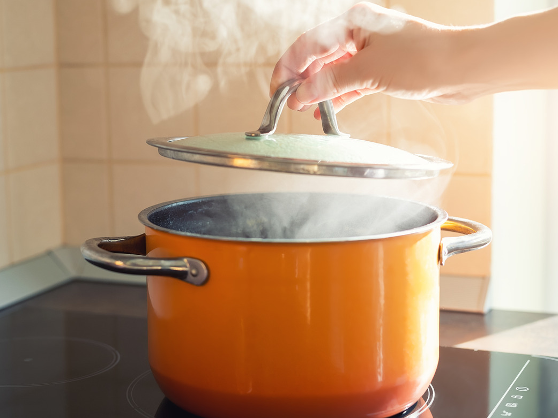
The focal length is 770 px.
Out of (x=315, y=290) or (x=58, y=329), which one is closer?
(x=315, y=290)

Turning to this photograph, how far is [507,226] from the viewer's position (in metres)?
1.20

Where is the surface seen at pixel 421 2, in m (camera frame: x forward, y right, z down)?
(1.08, 0.20, -0.29)

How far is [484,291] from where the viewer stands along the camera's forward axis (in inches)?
43.6

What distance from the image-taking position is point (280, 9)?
44.6 inches

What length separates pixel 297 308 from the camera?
62 cm

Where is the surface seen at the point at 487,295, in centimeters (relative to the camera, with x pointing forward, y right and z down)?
(110, 29, 12)

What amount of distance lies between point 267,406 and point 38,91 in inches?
31.0

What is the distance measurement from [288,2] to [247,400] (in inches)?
26.4

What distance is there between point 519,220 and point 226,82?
53 centimetres

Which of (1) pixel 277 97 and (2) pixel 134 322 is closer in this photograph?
(1) pixel 277 97

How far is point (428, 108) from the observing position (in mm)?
1102

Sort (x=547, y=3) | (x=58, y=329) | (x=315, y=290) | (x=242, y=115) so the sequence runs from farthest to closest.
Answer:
(x=547, y=3), (x=242, y=115), (x=58, y=329), (x=315, y=290)

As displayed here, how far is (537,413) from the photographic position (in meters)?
0.74

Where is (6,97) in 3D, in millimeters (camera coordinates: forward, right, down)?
(1155, -418, -172)

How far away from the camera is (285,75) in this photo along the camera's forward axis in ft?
2.73

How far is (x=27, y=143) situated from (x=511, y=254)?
2.59 feet

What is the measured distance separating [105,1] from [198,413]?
784 mm

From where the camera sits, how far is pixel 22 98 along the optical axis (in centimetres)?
119

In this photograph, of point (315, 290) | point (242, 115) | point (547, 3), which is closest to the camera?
point (315, 290)

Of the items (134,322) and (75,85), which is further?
(75,85)

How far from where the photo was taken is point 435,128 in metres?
1.10

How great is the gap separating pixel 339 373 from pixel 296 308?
0.22 ft
